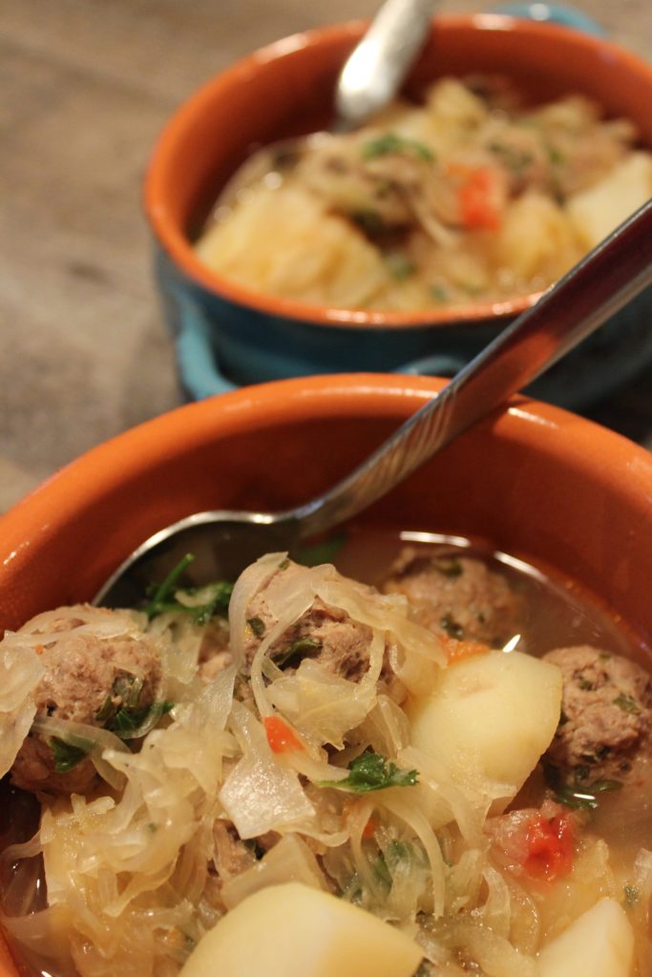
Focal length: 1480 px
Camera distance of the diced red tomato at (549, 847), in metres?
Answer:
0.249 m
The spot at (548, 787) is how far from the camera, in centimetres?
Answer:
26.1 cm
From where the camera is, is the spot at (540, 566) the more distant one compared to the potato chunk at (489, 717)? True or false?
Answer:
True
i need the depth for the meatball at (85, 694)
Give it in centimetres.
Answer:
24.7 cm
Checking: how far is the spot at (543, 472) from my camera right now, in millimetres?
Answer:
280 mm
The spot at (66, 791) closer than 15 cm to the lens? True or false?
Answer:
False
